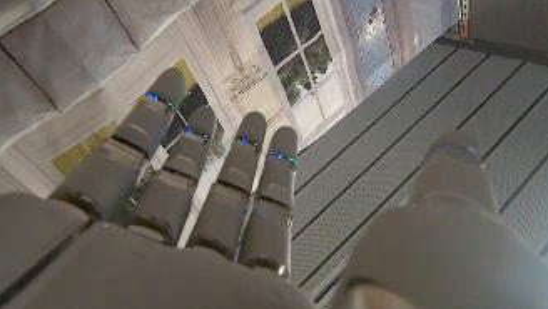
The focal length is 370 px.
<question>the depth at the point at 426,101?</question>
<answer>About 2.02 m.</answer>
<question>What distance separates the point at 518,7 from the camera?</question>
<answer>About 2.01 m.</answer>
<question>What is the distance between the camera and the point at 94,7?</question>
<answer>About 0.65 m.</answer>
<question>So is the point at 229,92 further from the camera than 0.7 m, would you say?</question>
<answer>Yes.</answer>
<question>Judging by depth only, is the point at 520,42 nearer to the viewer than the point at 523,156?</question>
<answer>No.</answer>
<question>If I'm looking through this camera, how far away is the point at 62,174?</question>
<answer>About 0.74 m.</answer>
